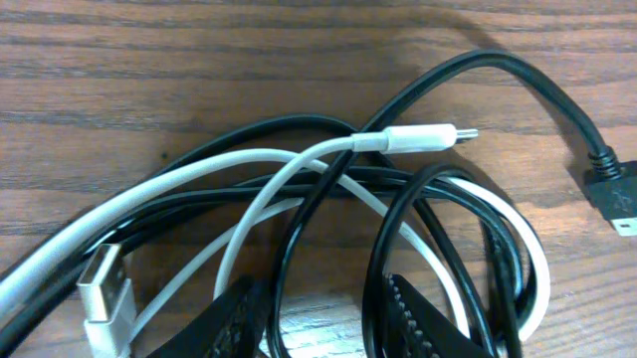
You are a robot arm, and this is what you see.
Forward distance along the gripper's axis, fingertips to the black plug at (x=611, y=178)?
Answer:
2.9 cm
How much left-right adjustment before the fingers are lined up with the black plug at (x=611, y=178)?
Answer:
10.1 cm right
Per the end effector's camera, does it need to go up or down to point at the black plug at (x=611, y=178)?
Answer:
up
